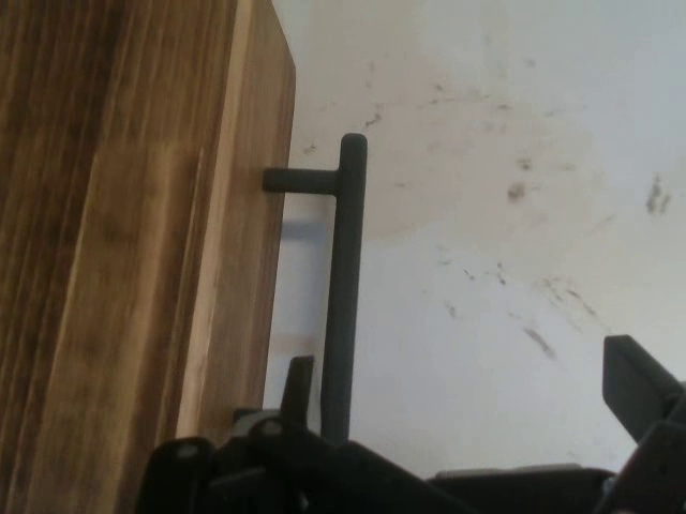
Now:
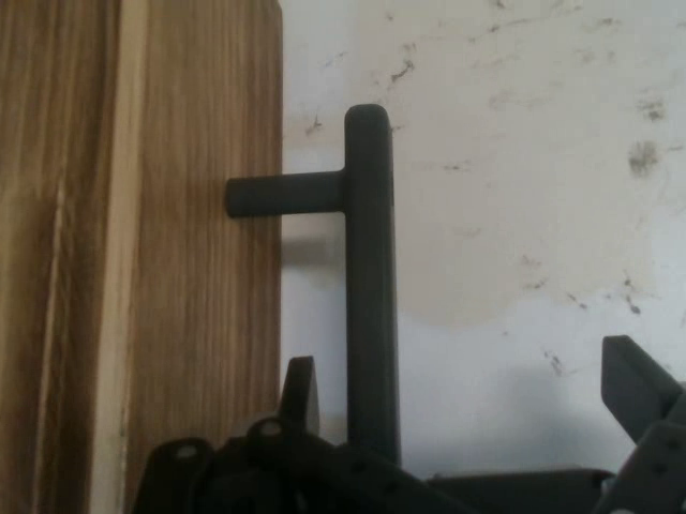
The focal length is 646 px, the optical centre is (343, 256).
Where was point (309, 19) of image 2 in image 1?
[317, 70]
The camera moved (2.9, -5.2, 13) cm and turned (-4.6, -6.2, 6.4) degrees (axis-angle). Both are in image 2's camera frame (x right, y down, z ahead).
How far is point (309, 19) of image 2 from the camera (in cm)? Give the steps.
In image 1: (317, 70)
Lens distortion: small
Without the rotation = (317, 70) rotated by (4.6, 6.2, -6.4) degrees = (363, 13)
Shift in x = 363 - 309 = 54 px
Pixels from centre = 363 - 343 = 20 px
Depth = (focal length · move right - pixels from centre · move ahead) / shift = (646 · 2.9 - 20 · 13) / 54 = (1873.4 - 260) / 54 = 1613.4 / 54 = 29.9 cm
